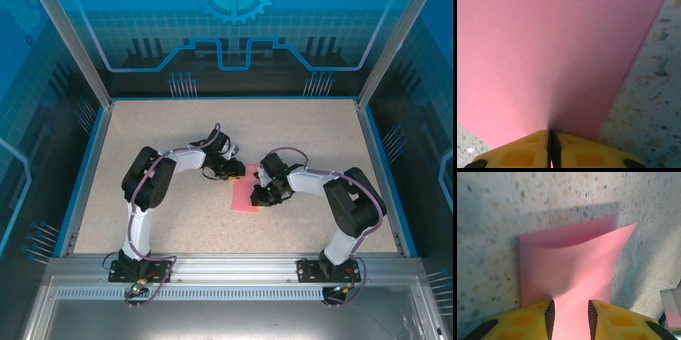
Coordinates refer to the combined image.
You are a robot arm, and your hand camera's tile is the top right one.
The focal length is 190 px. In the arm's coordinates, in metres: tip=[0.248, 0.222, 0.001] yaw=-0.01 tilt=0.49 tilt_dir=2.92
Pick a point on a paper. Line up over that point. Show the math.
Paper: at (542, 39)
Going straight down, the gripper lands at: (555, 139)
Gap right in the picture ~ -0.005 m
Gap up in the picture ~ 0.049 m
Picture right, in the arm's axes = (cos(yaw), sin(yaw)) = (cos(-0.01), sin(-0.01)) = (1.000, -0.010)
Picture up, in the arm's axes = (-sin(yaw), cos(yaw)) = (0.010, 1.000)
Move = gap right * picture right + gap up * picture up = -0.005 * (1.000, -0.010) + 0.049 * (0.010, 1.000) = (-0.005, 0.049) m
New position = tip + move = (0.248, 0.222) + (-0.005, 0.049) = (0.243, 0.271) m
Length of the move = sqrt((-0.005)**2 + 0.049**2) = 0.049 m
Already lined up (within 0.02 m)? 0.049 >= 0.02, so no
